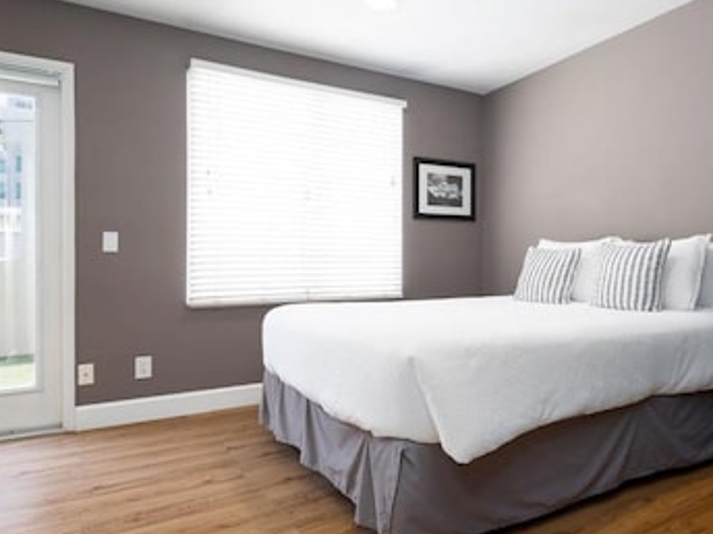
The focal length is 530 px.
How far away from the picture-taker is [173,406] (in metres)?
3.63

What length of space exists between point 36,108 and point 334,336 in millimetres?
2449

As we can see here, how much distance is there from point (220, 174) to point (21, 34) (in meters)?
1.24

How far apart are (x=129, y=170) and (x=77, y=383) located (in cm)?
129

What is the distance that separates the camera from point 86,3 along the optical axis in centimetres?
343

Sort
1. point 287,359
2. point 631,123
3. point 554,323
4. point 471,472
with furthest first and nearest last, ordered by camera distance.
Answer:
point 631,123
point 287,359
point 554,323
point 471,472

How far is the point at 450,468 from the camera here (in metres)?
1.77

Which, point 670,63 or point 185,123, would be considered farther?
point 185,123

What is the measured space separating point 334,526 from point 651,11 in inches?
128

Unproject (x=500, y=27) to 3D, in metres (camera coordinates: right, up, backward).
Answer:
(0.95, 1.55, -3.30)

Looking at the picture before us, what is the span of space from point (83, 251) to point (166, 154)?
754 millimetres

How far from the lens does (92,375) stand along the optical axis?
3479 millimetres

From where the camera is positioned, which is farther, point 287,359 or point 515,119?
point 515,119

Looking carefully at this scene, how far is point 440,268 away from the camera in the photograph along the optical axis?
4.47 metres

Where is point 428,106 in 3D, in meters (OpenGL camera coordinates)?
(0.64, 1.35, -4.40)

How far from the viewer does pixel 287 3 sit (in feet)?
10.6

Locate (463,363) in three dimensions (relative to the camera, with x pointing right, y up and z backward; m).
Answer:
(0.37, -0.32, -1.72)

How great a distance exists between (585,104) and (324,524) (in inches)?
123

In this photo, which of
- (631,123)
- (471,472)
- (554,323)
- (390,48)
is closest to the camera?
(471,472)

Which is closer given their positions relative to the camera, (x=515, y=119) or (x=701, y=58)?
(x=701, y=58)

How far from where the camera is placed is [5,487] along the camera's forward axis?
2.66 metres

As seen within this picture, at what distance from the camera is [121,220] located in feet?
11.7

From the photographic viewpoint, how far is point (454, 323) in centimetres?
216
